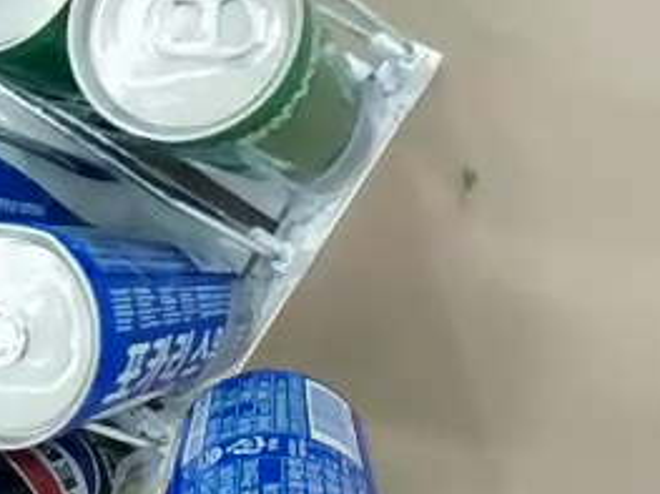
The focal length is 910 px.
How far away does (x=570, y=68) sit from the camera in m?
0.316

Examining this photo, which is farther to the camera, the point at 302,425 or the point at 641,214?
the point at 641,214

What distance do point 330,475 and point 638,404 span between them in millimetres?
186

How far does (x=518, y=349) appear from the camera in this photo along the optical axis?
316mm

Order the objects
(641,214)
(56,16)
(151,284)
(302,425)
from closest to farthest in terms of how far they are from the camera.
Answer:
(302,425) < (56,16) < (151,284) < (641,214)

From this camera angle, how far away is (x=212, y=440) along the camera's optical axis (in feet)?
0.570

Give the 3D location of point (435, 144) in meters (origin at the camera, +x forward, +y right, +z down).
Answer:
(0.323, 0.038, -0.037)

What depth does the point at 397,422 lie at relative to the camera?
1.053 feet

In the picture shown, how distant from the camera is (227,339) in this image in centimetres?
29.7

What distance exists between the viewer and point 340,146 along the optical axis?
0.887ft

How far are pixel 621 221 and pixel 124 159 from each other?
0.596ft

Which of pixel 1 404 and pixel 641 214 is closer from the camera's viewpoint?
pixel 1 404

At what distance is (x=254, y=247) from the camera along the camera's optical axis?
0.295 metres

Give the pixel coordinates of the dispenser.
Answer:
(375,76)

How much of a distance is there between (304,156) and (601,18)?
139mm

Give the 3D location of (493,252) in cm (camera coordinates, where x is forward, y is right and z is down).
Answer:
(31.8, 5.8, 0.1)

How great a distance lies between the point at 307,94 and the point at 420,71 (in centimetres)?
11.8

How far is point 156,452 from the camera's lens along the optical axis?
31.3 centimetres
